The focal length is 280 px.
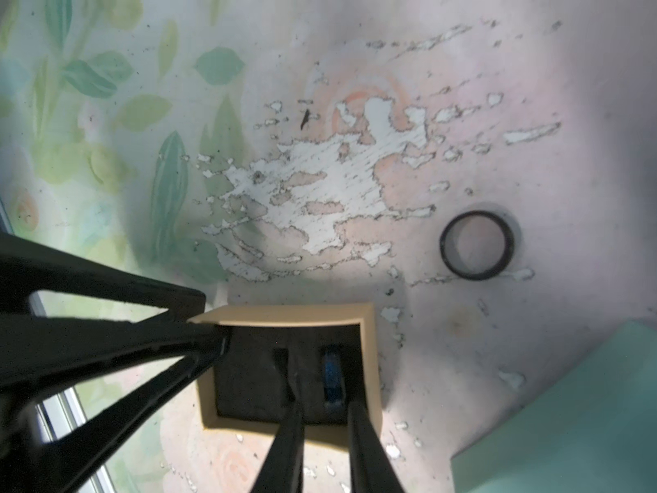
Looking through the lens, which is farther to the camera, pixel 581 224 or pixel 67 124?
pixel 67 124

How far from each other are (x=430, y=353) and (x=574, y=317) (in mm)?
49

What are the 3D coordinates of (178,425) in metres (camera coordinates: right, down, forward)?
(-0.089, 0.098, 0.157)

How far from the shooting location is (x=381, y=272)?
0.117m

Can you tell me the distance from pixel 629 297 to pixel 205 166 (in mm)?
174

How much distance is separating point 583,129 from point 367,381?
4.25 inches

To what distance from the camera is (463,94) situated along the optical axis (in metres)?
0.104

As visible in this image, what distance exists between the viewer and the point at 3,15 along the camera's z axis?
175mm

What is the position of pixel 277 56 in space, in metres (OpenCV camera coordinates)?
(-0.023, -0.077, 0.123)

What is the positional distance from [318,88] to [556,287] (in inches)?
4.50

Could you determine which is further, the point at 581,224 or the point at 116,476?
the point at 116,476

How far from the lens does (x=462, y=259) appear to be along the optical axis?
0.108 metres

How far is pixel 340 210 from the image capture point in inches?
4.71

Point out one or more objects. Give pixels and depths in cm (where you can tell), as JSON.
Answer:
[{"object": "dark ring", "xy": [444, 247]}, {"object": "tan box", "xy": [370, 368], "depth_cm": 10.7}, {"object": "black foam insert", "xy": [253, 384]}, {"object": "loose black ring", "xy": [477, 245]}, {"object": "floral mat", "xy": [560, 127], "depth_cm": 9.6}]

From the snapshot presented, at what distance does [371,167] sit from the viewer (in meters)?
0.115

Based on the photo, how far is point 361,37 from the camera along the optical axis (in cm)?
11.2

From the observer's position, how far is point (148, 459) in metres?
0.167

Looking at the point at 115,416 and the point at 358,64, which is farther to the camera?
the point at 358,64
